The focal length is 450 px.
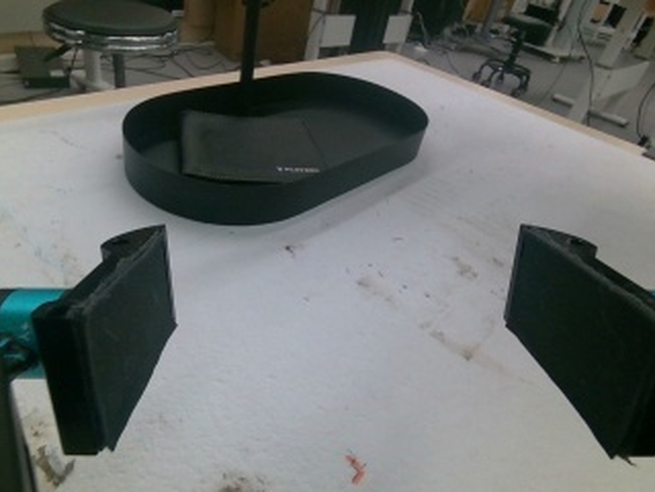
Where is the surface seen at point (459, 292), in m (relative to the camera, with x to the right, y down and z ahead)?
(0.081, 0.029, 0.281)

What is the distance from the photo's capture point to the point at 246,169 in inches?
12.52

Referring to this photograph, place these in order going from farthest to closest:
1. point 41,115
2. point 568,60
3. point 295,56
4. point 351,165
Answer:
point 568,60 > point 295,56 > point 41,115 > point 351,165

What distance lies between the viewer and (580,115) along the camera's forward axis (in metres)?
2.416

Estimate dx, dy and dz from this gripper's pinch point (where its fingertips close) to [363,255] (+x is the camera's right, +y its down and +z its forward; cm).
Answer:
(2.0, -0.2, 17.7)

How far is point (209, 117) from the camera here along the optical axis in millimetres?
364

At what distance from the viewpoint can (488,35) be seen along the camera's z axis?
365.7cm

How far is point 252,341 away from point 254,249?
2.84 inches

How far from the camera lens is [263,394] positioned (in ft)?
0.640

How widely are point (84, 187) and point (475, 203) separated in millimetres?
300

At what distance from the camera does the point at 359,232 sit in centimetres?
30.9

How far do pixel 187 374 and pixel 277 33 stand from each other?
8.640 feet

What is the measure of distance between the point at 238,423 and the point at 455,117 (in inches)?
18.43

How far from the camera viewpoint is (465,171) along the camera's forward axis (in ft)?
1.400

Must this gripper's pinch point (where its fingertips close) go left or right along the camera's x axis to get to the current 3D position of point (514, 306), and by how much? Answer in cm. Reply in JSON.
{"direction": "right", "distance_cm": 4.2}

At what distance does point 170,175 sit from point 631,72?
3.028 meters

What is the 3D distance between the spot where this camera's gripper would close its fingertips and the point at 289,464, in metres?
0.100

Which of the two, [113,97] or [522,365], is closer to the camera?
[522,365]

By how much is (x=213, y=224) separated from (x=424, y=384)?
0.159 m

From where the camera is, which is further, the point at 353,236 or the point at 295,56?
the point at 295,56

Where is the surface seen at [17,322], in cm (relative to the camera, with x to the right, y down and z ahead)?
(-5.3, 1.3, 7.3)

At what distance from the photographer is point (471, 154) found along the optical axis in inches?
18.12

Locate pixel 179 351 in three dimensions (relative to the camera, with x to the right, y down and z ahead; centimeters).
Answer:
(-6.9, 4.9, 20.3)

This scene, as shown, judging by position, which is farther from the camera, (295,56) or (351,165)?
(295,56)

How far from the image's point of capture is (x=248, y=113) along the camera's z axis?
422 millimetres

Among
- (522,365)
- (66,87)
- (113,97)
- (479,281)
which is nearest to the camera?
(522,365)

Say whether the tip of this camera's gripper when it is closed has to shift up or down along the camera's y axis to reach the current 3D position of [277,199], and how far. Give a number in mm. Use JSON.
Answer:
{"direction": "up", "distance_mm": 37}
